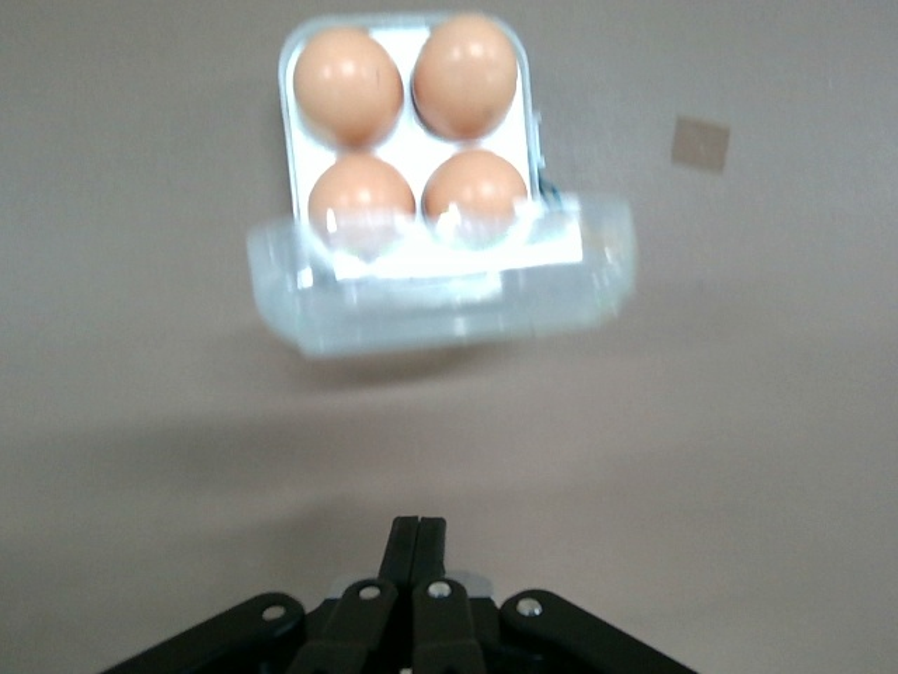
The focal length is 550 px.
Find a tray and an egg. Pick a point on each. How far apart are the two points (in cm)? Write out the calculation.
Tray: pixel (293, 146), depth ≈ 21.8 cm
Egg: pixel (350, 83), depth ≈ 19.7 cm
Gap in the image plane ≈ 3.1 cm
Depth gap = 21.8 - 19.7 = 2.1 cm
Total distance = √(gap in the image plane² + depth gap²) = √(3.1² + 2.1²) = 3.7 cm
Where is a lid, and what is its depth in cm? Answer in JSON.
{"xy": [442, 294], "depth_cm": 21.2}
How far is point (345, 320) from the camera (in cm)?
20.5
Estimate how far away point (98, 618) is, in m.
0.251
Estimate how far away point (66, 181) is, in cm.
23.5
